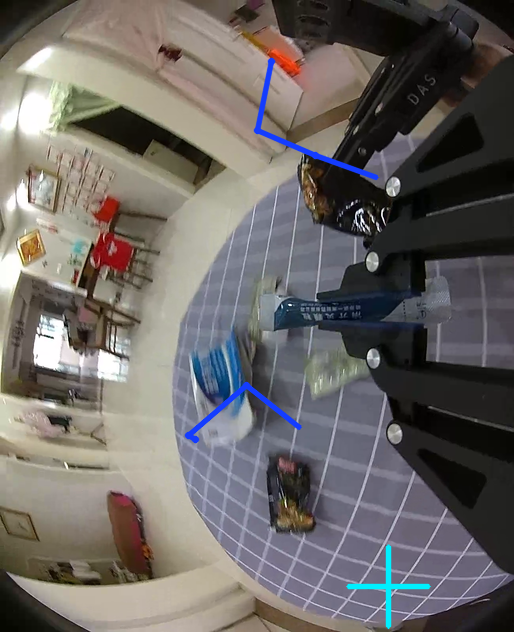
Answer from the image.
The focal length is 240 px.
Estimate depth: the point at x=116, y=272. I'd say 2.56 metres.
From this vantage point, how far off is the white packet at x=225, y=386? It's 0.26 metres away.
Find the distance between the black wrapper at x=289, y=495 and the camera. 0.18 metres from the camera.
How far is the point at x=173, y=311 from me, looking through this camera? The point at x=173, y=311 sits about 2.13 metres away.
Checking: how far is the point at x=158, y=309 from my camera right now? Around 2.40 metres.
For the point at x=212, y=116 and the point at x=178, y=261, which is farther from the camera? Looks like the point at x=178, y=261.
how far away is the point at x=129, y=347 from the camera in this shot The depth is 2.85 metres.
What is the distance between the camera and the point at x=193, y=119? Maybe 1.25 metres.
